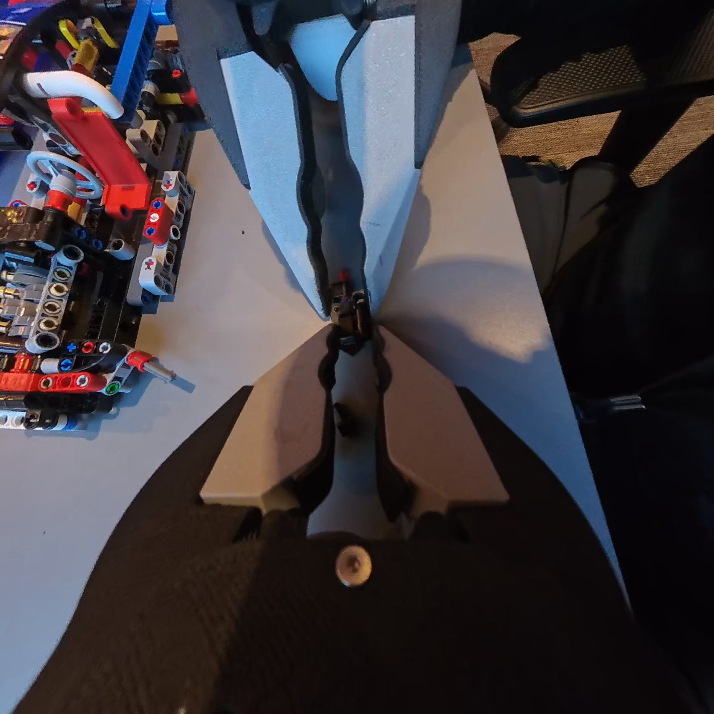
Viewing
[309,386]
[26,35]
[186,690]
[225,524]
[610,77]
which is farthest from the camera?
[610,77]

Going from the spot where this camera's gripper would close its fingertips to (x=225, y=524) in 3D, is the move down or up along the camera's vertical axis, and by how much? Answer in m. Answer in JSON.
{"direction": "down", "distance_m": 0.048}

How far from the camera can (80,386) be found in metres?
0.127

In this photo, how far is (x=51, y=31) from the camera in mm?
157

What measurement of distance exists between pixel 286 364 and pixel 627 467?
20.9 cm

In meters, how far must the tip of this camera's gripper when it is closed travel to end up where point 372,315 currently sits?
0.010

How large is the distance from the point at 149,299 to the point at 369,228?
0.124m

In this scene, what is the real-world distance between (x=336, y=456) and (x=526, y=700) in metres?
0.110

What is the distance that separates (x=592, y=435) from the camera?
0.192 metres

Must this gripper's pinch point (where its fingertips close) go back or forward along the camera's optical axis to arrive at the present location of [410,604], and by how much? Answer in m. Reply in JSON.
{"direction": "back", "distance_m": 0.107}

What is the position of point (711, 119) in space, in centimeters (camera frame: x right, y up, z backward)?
(114.3, 76.4, -96.4)

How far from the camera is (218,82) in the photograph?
10.8 centimetres

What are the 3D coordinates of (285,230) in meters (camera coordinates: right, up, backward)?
(-0.031, 0.055, -0.130)

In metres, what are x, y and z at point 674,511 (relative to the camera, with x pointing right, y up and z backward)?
(0.171, -0.083, -0.161)

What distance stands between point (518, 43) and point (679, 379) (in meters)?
0.274

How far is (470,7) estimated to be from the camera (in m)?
0.184

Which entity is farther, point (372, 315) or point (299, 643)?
point (372, 315)

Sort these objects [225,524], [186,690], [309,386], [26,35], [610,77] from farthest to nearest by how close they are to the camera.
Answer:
[610,77], [26,35], [309,386], [225,524], [186,690]

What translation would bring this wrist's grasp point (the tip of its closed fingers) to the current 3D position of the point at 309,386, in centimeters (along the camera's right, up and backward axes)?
(-1.5, -2.4, 5.8)

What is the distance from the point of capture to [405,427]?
8.1 cm

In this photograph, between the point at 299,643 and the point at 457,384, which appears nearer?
the point at 299,643

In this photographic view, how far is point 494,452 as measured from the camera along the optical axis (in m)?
0.074

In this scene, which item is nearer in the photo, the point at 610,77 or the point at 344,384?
the point at 344,384

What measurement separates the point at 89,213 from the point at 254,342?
10.2 centimetres

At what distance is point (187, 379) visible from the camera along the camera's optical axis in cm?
15.5

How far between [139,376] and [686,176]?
31.8 cm

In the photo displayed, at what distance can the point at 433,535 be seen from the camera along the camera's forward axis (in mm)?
57
